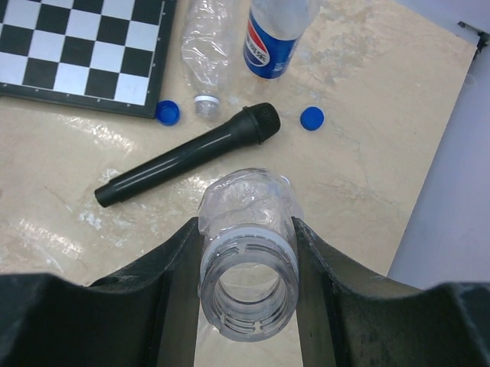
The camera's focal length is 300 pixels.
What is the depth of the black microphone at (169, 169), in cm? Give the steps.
Actual size ~ 23.1 cm
Opposite edges: (102, 206), (276, 112)
Size in the image = sqrt((276 - 102)**2 + (206 - 112)**2) = 198 px
Distance from the camera = focal length * actual size / size in the image = 300 * 23.1 / 198 = 35.0 cm
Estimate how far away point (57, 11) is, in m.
0.363
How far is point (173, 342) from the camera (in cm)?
8.3
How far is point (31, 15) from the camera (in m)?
0.359
